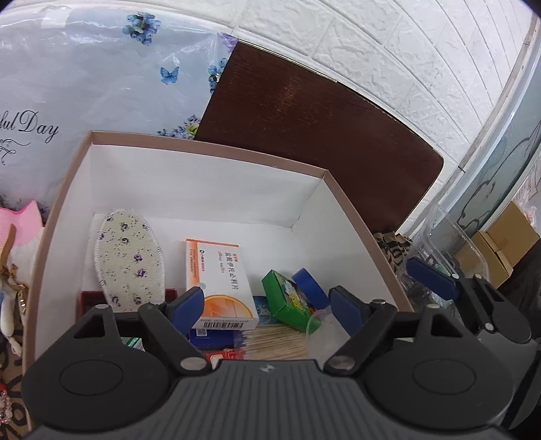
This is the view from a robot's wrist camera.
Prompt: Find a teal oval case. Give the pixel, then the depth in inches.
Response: I don't see any teal oval case in this image.

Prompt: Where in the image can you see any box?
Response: (x=348, y=206)

